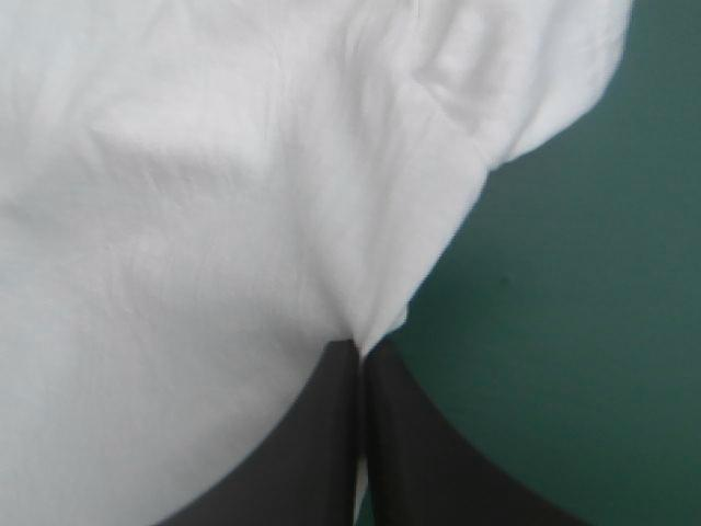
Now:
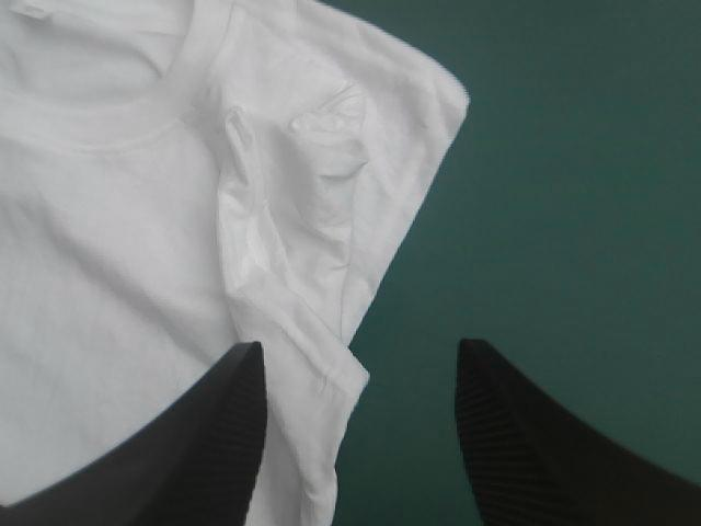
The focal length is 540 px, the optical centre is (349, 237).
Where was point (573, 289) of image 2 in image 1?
out of view
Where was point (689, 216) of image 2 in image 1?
out of view
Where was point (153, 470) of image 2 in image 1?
on the gripper
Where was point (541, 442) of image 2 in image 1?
on the gripper
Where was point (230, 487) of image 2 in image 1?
on the gripper
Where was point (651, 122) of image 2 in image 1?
out of view
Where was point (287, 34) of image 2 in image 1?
out of view
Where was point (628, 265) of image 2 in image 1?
out of view
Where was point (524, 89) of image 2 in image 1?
out of view
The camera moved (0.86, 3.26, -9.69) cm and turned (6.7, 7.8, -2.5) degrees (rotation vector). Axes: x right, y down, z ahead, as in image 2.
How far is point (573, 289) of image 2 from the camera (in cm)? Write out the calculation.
In image 1: out of view, so can't triangulate
Depth by eye: about 31.4 cm
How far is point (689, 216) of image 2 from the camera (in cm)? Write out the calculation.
In image 1: out of view, so can't triangulate
Depth by eye: about 31.8 cm
